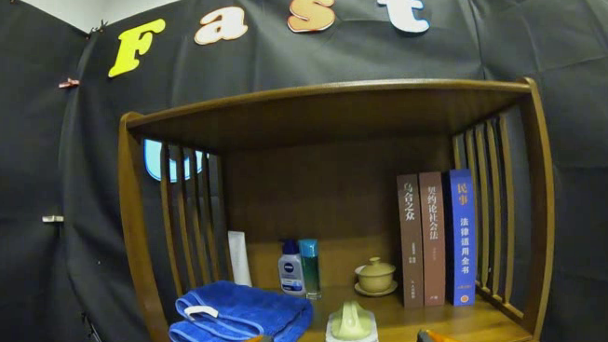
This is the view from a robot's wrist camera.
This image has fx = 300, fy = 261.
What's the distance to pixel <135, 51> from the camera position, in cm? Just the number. 120.1
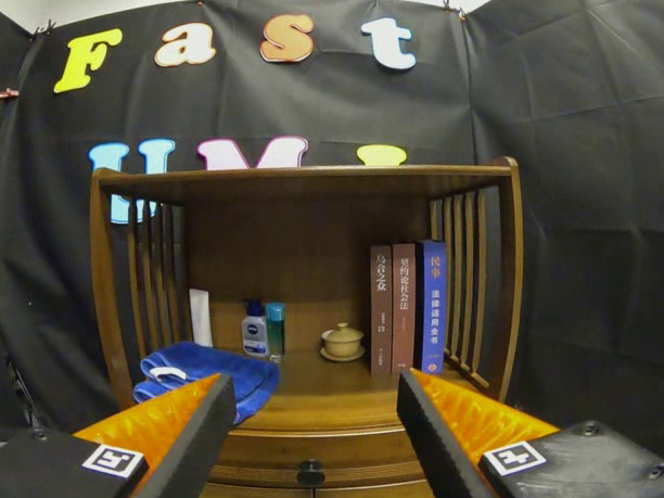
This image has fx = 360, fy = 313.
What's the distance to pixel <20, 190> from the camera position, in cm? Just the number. 92.7
